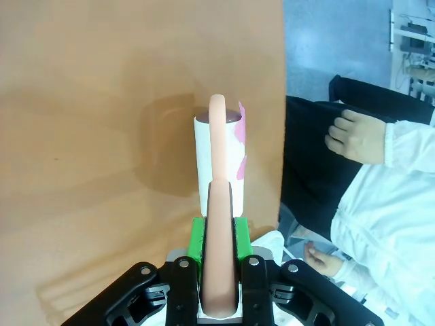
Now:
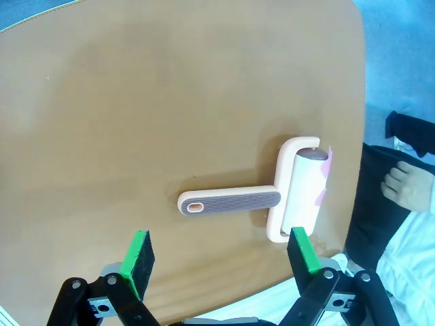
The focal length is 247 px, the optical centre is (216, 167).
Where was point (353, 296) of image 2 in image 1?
on the gripper
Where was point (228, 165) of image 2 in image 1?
[96, 138]
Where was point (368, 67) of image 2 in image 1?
[309, 31]
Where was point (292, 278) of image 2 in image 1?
[219, 264]
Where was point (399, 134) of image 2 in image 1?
[344, 97]
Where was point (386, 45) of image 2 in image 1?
[328, 9]
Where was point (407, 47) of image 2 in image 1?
[352, 12]
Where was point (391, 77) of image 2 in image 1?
[333, 41]
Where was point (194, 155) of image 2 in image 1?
[50, 130]
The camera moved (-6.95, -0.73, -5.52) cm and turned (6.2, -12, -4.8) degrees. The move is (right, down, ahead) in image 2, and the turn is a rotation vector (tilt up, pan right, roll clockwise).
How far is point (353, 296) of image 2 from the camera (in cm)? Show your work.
In image 1: it moves with the camera, so can't triangulate
Depth ≈ 8.7 cm
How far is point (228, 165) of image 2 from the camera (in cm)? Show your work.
In image 1: (96, 138)
Lens distortion: too large to triangulate
Depth ≈ 26.0 cm
